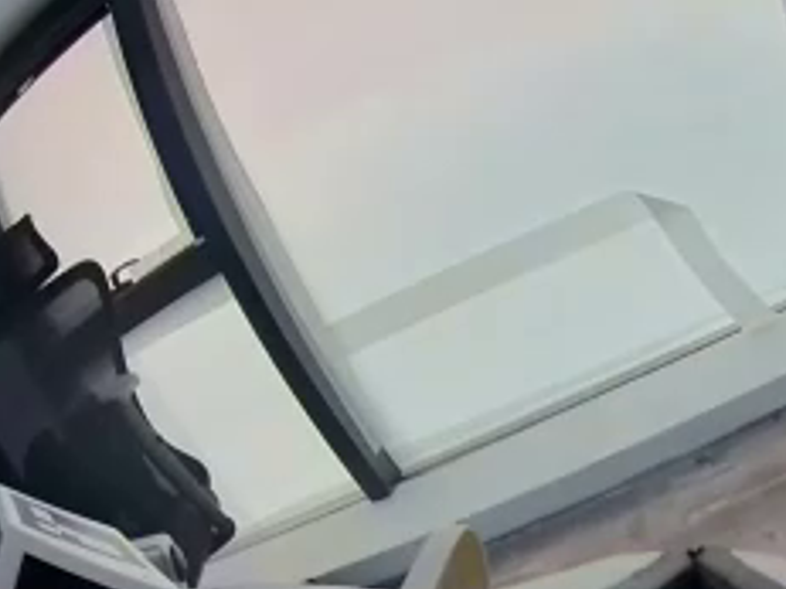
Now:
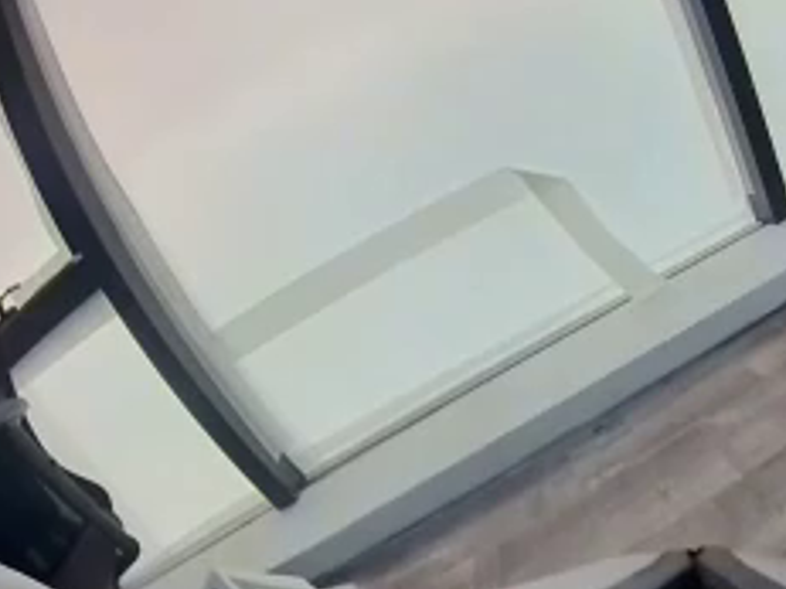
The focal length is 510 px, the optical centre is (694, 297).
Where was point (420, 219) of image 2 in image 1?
[541, 235]
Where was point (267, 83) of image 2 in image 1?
[400, 91]
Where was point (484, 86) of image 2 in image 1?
[614, 109]
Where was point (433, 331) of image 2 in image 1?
[543, 345]
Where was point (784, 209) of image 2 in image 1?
out of view
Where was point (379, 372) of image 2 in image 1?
[486, 379]
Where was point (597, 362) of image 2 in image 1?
[705, 392]
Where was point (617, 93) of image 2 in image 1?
[743, 124]
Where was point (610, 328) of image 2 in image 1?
[719, 358]
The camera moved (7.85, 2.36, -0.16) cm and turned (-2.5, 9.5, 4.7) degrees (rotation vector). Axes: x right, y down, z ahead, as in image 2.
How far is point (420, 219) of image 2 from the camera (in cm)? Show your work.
Same point in image 1: (541, 235)
Lens distortion: too large to triangulate
Depth ~ 122.0 cm
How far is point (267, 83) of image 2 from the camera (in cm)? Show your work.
Same point in image 1: (400, 91)
Lens distortion: too large to triangulate
Depth ~ 96.3 cm
